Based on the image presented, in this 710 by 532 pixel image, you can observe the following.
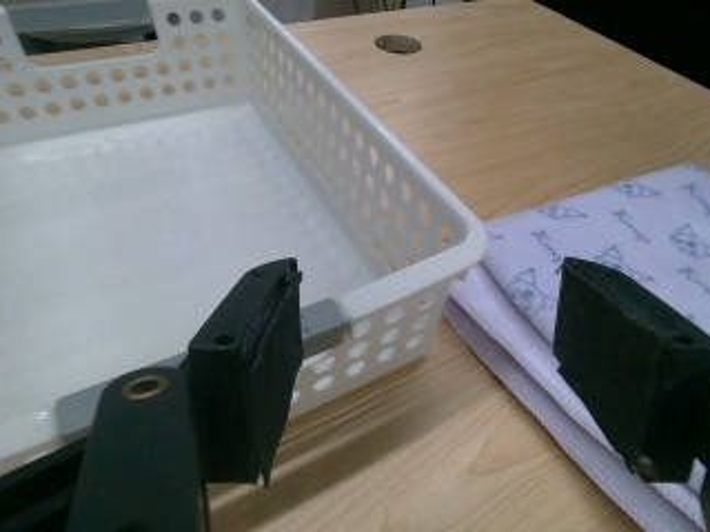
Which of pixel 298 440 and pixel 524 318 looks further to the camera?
pixel 524 318

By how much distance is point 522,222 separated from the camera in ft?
0.865

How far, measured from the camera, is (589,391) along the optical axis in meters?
0.085

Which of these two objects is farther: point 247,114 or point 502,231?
point 247,114

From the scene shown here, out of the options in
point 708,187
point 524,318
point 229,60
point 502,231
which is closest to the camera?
point 524,318

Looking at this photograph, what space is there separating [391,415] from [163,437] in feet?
0.540

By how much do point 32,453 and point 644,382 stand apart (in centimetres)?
13.4

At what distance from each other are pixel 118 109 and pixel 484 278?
0.921ft

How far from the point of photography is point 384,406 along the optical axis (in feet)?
0.708

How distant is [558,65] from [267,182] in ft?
1.125

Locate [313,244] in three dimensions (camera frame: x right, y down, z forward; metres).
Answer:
(-0.023, -0.012, 0.280)

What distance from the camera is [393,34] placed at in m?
0.505

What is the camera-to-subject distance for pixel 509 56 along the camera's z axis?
484 mm

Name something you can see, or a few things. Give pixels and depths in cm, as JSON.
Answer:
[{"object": "cloths", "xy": [675, 242], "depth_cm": 26.4}]

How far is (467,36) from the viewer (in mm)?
515

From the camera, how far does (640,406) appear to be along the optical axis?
0.231 ft

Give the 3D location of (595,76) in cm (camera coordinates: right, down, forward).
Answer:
(24.1, -19.0, 46.6)

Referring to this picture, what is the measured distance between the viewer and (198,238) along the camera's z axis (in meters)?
0.280
